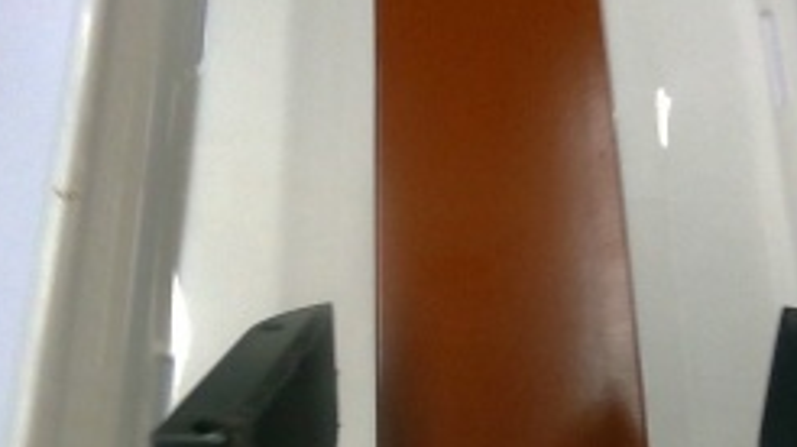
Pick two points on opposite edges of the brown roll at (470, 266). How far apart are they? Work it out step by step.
True size ≈ 4.6 cm
Opposite edges: (381, 267), (627, 265)
Apparent size = √((627 − 381)² + (267 − 265)²) = 246 px
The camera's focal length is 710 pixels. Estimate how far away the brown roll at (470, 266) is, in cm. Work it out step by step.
Depth = focal length × true size ÷ apparent size = 710 × 4.6 ÷ 246 = 13.3 cm
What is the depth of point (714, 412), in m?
0.19
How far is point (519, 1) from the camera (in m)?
0.15
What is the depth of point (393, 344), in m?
0.12
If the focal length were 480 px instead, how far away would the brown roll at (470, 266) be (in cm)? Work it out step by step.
Depth = focal length × true size ÷ apparent size = 480 × 4.6 ÷ 246 = 9.0 cm
